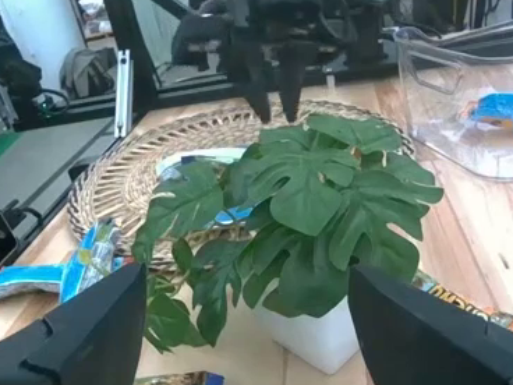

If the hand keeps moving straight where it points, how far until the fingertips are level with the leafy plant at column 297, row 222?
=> 0.072 m
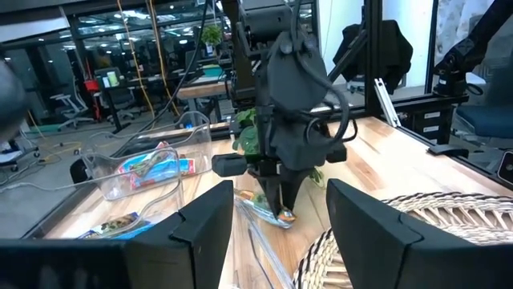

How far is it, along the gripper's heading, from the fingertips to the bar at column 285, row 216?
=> 0.217 m
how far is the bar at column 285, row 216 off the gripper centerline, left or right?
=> Right: 0.028 m
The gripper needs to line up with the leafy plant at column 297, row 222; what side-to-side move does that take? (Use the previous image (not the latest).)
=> Right: 0.026 m
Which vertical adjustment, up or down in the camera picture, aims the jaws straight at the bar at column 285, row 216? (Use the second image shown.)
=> Down
